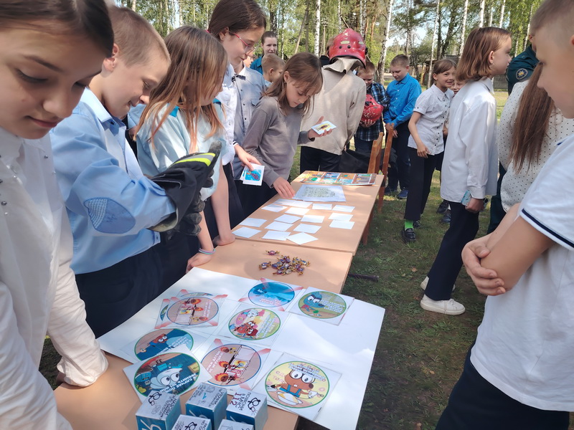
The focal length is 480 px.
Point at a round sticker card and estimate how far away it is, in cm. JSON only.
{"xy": [167, 374], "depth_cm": 113.9}
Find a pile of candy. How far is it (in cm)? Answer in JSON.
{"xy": [285, 264], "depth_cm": 159.1}
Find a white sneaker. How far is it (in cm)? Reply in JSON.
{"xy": [442, 306], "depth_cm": 242.4}
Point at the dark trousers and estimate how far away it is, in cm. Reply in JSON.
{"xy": [450, 251], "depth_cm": 225.6}
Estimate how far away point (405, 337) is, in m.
2.247
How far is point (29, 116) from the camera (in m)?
0.841
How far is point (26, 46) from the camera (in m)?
0.802
